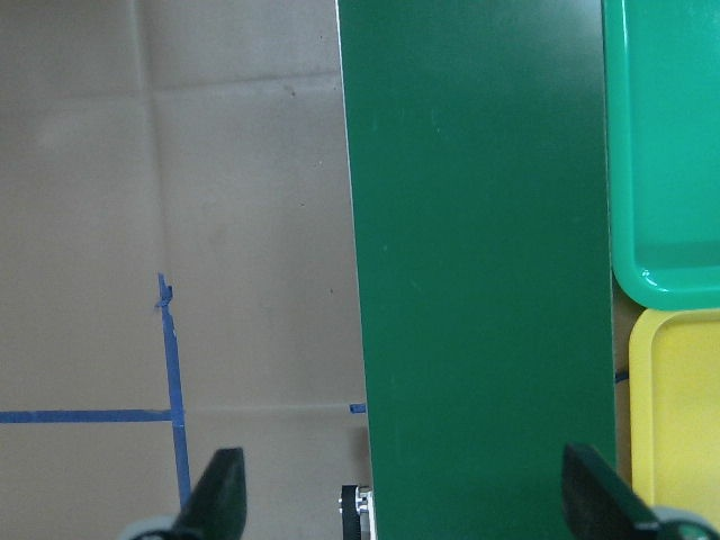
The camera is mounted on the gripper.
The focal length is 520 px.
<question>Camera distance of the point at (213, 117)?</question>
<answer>386 mm.</answer>
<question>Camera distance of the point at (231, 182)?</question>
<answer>389 mm.</answer>
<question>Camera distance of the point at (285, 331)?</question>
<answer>396 mm.</answer>
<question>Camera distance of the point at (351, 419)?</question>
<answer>398 mm.</answer>
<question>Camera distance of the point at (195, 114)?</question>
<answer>387 mm.</answer>
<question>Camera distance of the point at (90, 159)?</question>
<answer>398 mm.</answer>
